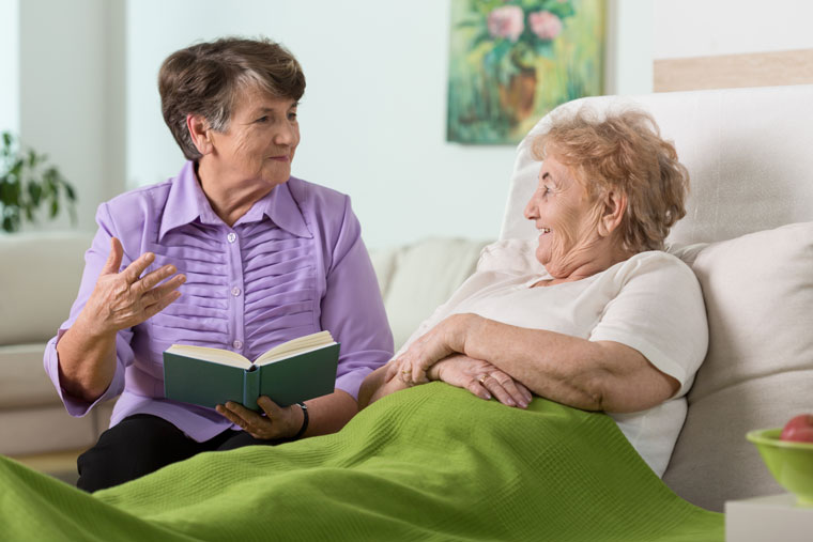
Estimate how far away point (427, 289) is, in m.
4.010
